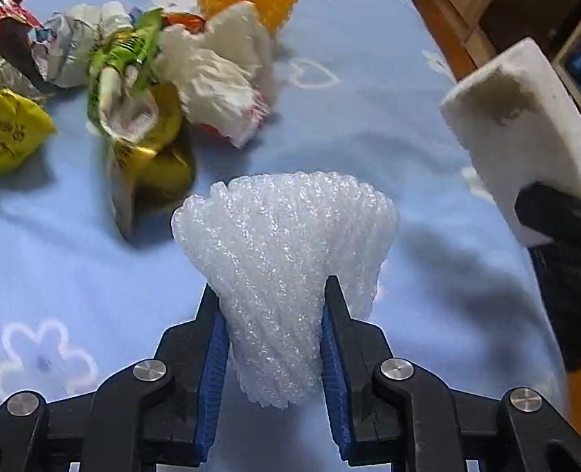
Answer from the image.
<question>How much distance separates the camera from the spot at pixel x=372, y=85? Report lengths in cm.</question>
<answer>around 29.8 centimetres</answer>
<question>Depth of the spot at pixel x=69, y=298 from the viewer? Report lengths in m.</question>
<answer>around 0.167 metres</answer>
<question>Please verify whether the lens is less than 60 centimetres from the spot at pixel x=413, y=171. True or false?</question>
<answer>true</answer>
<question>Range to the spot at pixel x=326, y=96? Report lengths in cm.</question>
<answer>around 27.5 centimetres</answer>
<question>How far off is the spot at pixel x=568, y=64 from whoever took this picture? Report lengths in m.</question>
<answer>around 1.110 metres</answer>
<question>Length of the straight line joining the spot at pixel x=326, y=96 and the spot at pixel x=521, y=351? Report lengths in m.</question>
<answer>around 0.200 metres</answer>
